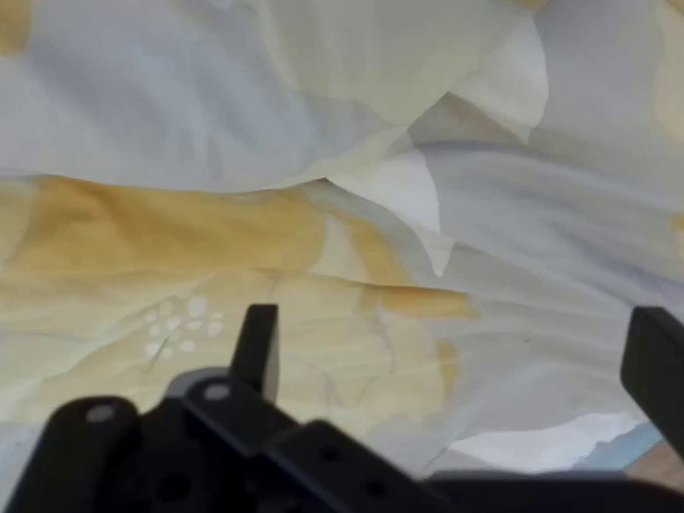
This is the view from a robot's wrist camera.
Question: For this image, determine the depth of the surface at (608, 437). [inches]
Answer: It's 23.2 inches away.

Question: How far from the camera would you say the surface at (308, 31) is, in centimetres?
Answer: Somewhere near 31.8 centimetres.

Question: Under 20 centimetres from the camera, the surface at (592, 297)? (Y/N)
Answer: N

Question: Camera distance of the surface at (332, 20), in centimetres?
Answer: I'd estimate 31.4 centimetres.

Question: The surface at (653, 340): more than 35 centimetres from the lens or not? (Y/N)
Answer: N

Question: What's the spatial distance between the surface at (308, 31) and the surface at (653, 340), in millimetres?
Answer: Approximately 231 millimetres.

